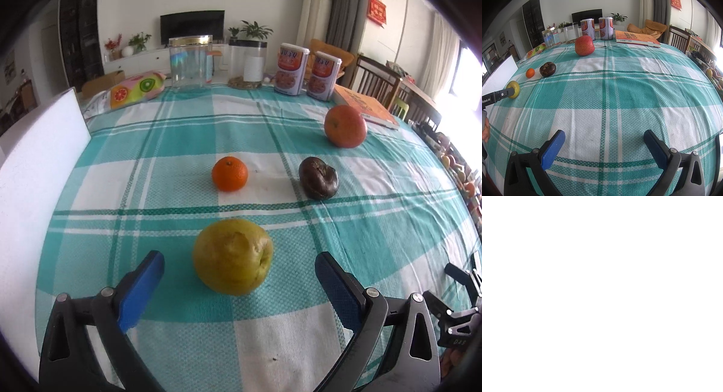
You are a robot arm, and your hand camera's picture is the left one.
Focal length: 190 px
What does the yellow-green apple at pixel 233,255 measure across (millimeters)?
49 millimeters
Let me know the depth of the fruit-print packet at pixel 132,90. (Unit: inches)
11.1 inches
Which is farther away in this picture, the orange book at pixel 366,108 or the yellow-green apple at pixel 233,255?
the orange book
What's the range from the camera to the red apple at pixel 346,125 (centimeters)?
21.2 centimeters
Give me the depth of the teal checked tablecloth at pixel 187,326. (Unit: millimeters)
105 millimeters
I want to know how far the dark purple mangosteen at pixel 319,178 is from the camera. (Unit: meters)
0.167 meters
